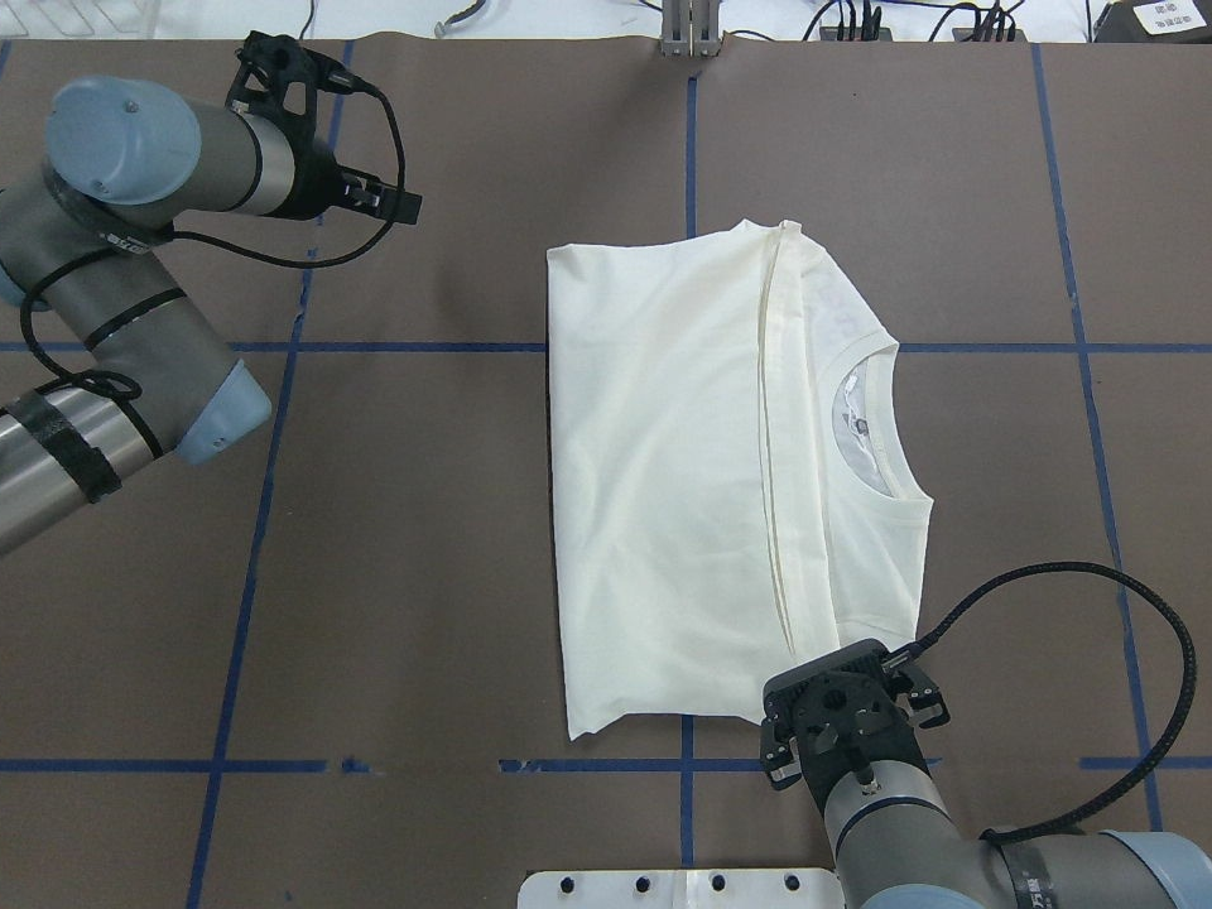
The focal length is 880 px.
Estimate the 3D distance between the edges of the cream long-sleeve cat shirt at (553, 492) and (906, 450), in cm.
34.0
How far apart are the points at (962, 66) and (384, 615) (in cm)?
87.1
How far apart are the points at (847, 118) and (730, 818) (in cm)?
74.9
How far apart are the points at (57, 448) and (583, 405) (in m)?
0.421
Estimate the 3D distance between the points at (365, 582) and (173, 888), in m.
0.279
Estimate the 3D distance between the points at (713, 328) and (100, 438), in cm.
52.5
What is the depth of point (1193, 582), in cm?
82.0
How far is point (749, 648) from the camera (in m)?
0.771
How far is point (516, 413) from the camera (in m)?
0.874
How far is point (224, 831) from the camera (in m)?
0.735
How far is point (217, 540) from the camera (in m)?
0.822
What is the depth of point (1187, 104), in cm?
101.9
